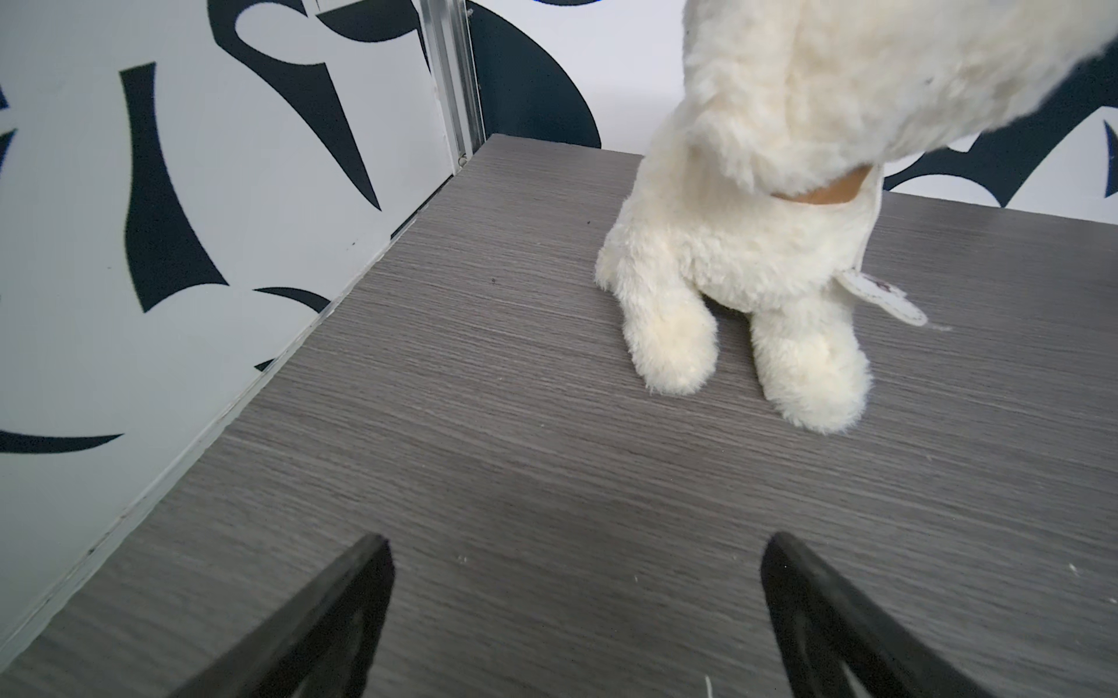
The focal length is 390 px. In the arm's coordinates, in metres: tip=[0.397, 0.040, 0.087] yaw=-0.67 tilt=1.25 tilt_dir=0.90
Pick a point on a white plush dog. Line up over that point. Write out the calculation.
White plush dog: pixel (828, 88)
Going straight down, the gripper lands at: (566, 624)
Error right in the image ~ 0.060 m
Error up in the image ~ 0.073 m
Image right, in the arm's axes = (cos(yaw), sin(yaw)) = (cos(-0.67), sin(-0.67)) = (0.784, -0.621)
Image up, in the arm's axes = (-sin(yaw), cos(yaw)) = (0.621, 0.784)
Move = error right * image right + error up * image up = 0.060 * (0.784, -0.621) + 0.073 * (0.621, 0.784) = (0.092, 0.020) m
Target = tip + move = (0.397, 0.040) + (0.092, 0.020) = (0.489, 0.060) m
Length of the move = sqrt(0.092**2 + 0.020**2) = 0.094 m
Lined up before moving (within 0.02 m)? 0.094 >= 0.02, so no
